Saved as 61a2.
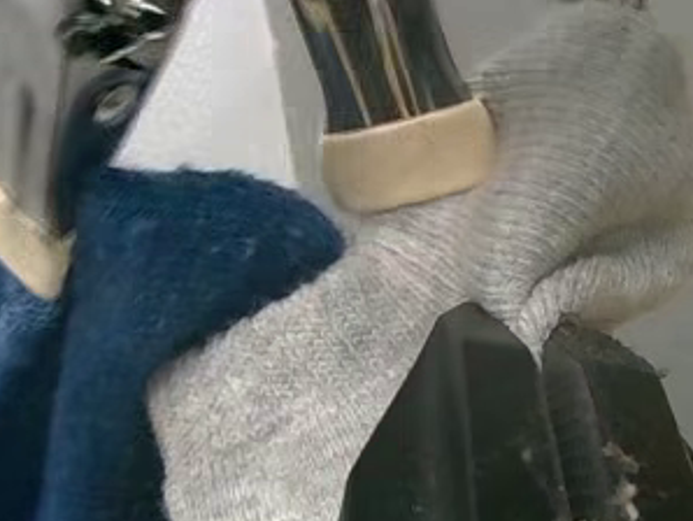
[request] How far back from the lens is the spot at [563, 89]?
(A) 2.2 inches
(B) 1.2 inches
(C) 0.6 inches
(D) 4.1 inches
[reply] D
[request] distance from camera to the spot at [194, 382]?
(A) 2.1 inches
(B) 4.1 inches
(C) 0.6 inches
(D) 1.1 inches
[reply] B
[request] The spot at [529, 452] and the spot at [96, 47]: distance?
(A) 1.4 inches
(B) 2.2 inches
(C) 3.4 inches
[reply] B
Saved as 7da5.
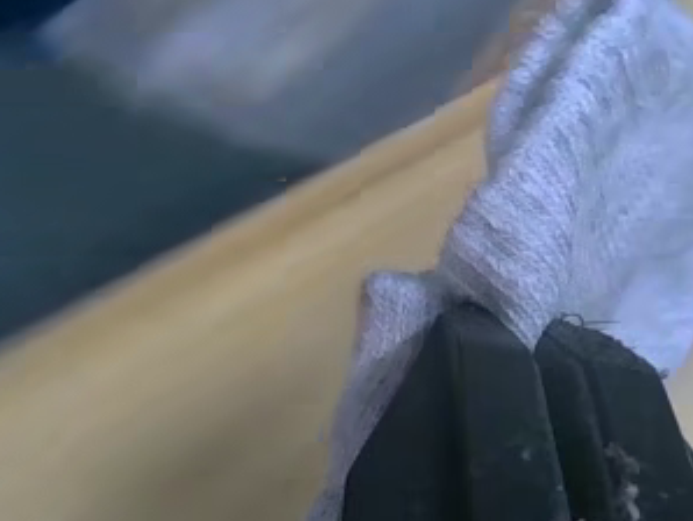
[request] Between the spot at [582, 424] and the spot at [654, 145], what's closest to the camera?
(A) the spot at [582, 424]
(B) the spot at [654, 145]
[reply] A
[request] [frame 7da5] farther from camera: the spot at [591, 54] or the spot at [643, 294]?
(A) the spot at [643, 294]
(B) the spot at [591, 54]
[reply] A
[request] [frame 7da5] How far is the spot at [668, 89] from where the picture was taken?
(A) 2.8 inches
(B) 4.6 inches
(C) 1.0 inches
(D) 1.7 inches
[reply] B
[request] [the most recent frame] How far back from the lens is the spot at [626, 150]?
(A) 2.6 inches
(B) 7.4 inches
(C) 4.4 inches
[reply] C
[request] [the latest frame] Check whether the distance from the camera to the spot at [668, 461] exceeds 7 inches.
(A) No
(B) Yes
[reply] A
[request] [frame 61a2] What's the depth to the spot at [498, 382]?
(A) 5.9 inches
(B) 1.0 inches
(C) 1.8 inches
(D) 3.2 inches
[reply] D
